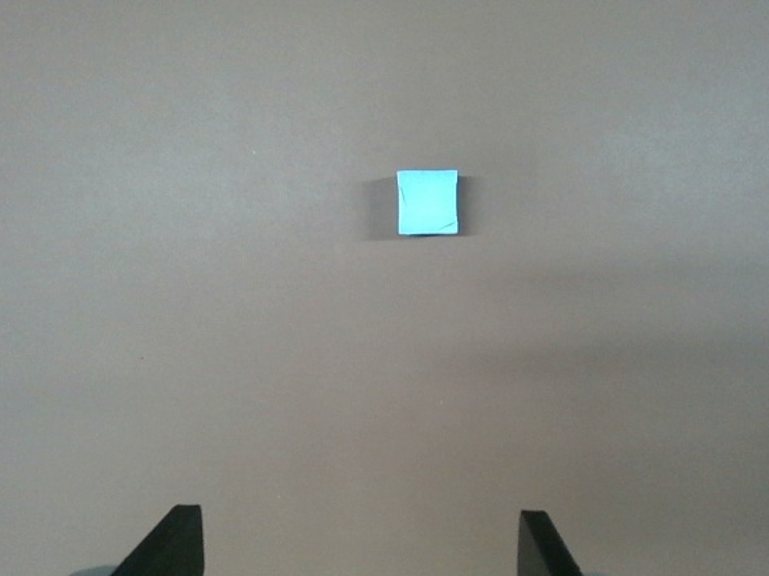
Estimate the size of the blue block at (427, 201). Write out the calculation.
Real span ≈ 6.1 cm
Endpoints: (427, 171), (428, 235)
Span in the image = sqrt((428 - 427)^2 + (235 - 171)^2) = 64 px
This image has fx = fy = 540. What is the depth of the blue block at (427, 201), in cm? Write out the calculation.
Distance from the camera = focal length * real span / span in the image = 540 * 6.1 / 64 = 51.5 cm
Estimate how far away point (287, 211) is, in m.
0.587
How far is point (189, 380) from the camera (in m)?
0.631
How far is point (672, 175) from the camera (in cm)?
56.9
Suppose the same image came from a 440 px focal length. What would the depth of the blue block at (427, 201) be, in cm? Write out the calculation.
Distance from the camera = focal length * real span / span in the image = 440 * 6.1 / 64 = 41.9 cm
